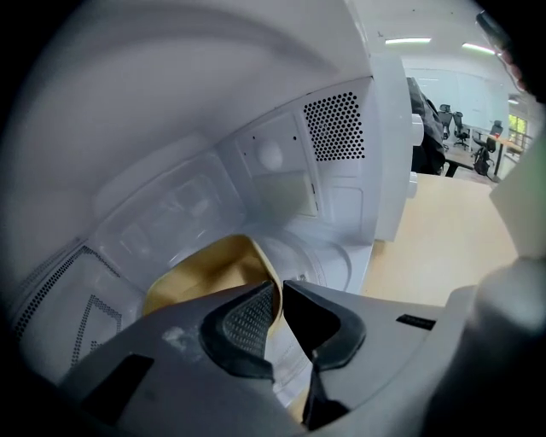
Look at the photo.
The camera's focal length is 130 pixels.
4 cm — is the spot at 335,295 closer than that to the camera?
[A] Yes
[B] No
[B]
